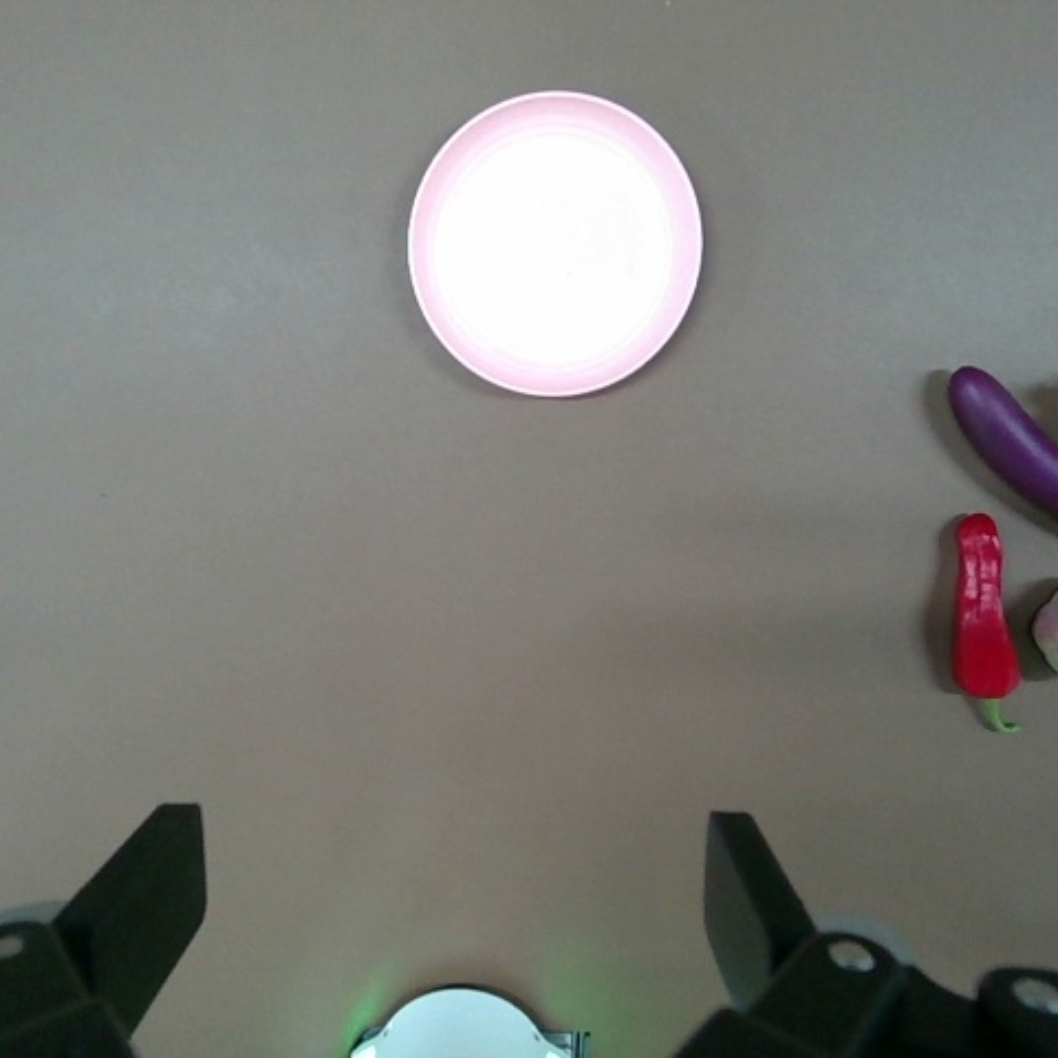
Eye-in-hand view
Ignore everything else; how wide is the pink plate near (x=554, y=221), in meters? 0.198m
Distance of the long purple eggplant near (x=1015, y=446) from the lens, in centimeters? 58.8cm
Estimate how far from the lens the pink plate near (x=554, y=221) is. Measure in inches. 23.3in
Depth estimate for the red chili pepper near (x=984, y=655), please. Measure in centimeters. 61.9cm
